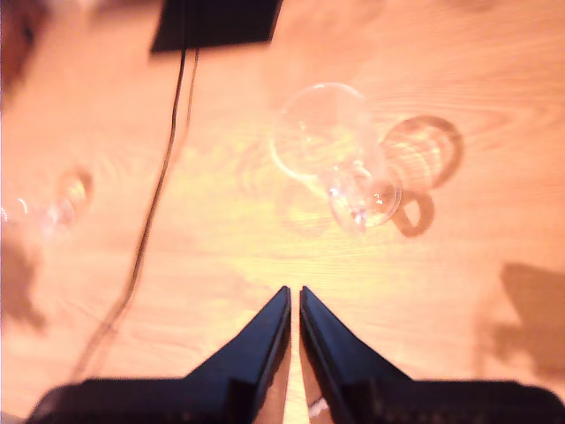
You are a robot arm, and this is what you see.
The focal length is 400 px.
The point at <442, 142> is 0mm above the tabletop.
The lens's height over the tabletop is 308mm.
